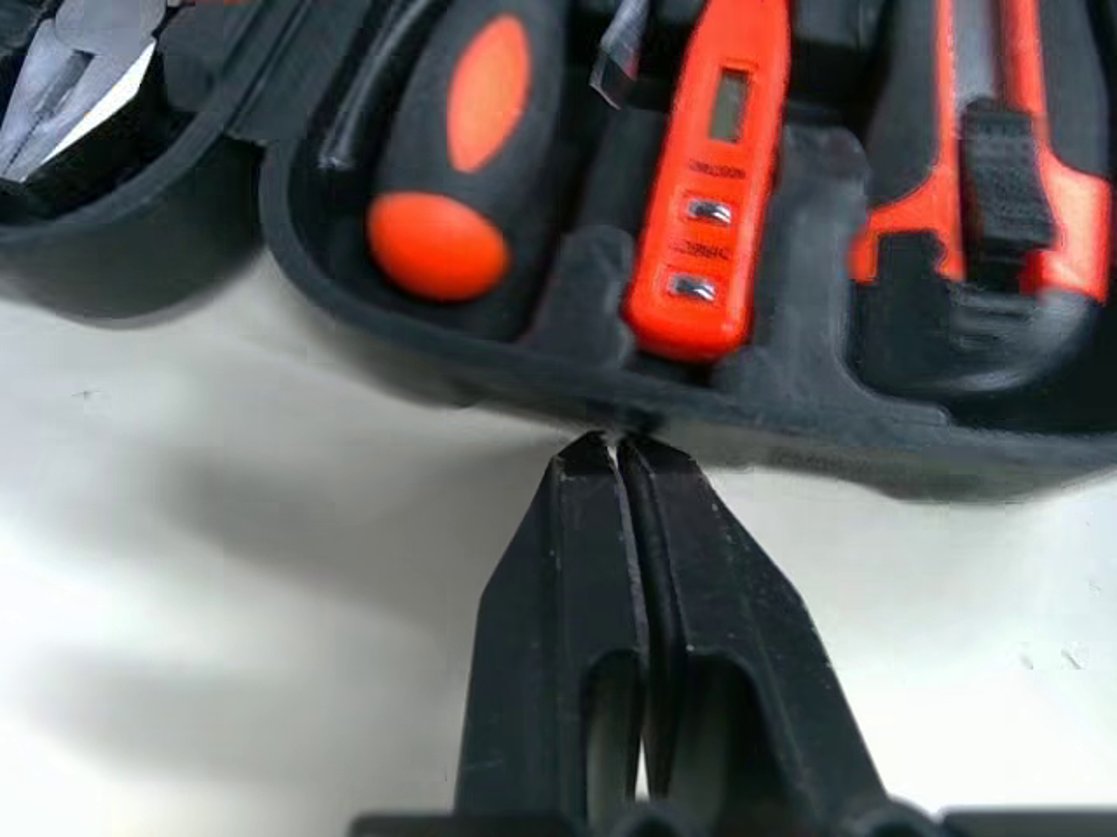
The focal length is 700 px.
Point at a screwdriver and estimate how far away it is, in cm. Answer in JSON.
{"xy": [472, 138], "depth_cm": 10.2}
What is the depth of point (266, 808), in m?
0.088
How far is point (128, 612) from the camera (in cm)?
9.7
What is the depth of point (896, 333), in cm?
10.4
